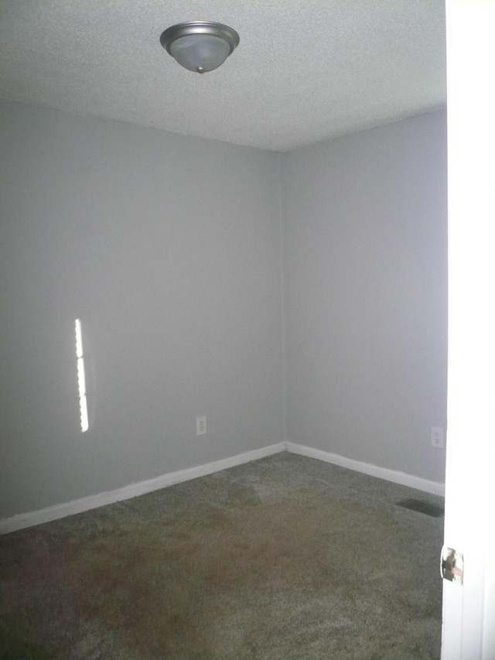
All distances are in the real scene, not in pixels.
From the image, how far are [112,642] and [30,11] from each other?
2263mm

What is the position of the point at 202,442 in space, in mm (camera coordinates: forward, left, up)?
(3785, 308, -768)

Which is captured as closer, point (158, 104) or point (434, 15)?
point (434, 15)

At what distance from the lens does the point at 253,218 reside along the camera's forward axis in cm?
401

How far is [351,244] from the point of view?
3.74 metres

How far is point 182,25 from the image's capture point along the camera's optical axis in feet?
6.74

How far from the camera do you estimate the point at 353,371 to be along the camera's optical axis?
380cm

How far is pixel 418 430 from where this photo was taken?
3.46 meters

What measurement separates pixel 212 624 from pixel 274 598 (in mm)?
289

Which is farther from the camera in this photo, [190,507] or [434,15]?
[190,507]

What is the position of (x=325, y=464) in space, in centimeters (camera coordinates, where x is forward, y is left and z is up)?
(393, -55, -95)

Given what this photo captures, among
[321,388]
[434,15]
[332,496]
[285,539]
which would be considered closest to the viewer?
[434,15]

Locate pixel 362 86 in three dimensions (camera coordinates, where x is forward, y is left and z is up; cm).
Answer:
(275, -57, 120)

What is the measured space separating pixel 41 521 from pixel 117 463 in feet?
1.71

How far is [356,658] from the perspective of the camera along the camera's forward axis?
1910 mm

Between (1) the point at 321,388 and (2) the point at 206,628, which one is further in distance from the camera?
(1) the point at 321,388

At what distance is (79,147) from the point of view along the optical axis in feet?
10.3

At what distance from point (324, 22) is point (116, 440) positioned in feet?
8.10

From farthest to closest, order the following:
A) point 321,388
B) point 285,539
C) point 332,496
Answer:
point 321,388 → point 332,496 → point 285,539

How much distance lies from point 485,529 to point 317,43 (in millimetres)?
2005

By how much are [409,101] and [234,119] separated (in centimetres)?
99

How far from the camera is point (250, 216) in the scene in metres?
3.99

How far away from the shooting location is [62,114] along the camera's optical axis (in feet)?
10.1
